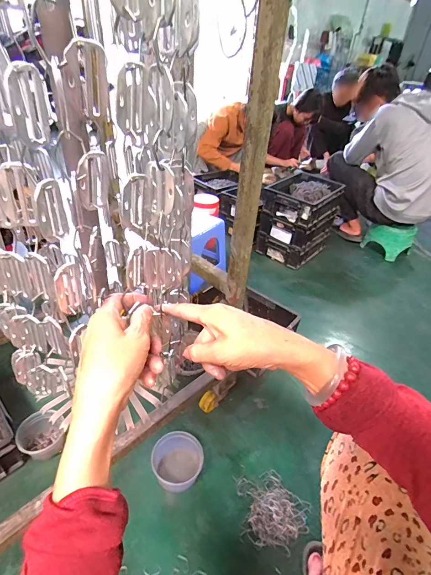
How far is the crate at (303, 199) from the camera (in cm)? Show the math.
Opposite edges: (261, 192), (343, 191)
True span ~ 37.6 cm
Span in pixels = sqrt((343 - 261)**2 + (192 - 191)**2) = 82 px
Focal length ~ 320 px
Distance = focal length * true span / span in pixels = 320 * 37.6 / 82 = 146.7 cm
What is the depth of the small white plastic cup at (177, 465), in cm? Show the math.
Opposite edges: (177, 430), (177, 493)
True span ~ 14.2 cm
Span in pixels = 493 - 430 = 63 px
Distance = focal length * true span / span in pixels = 320 * 14.2 / 63 = 72.1 cm
